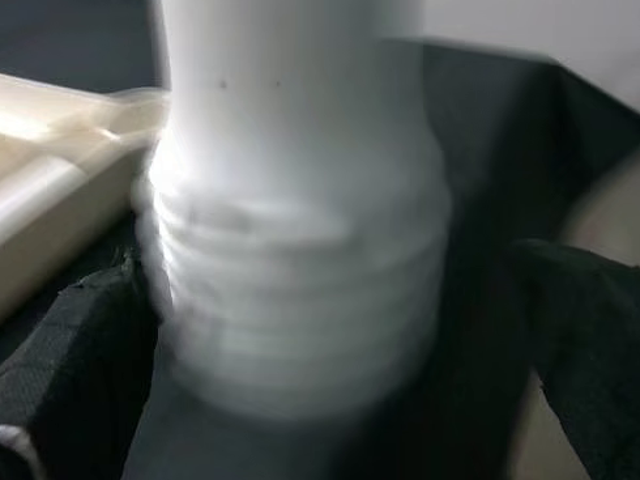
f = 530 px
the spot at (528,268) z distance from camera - 9.6 cm
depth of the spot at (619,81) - 44.0 cm
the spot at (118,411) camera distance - 8.0 cm
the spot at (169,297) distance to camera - 9.2 cm
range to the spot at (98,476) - 7.4 cm
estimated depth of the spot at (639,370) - 7.1 cm
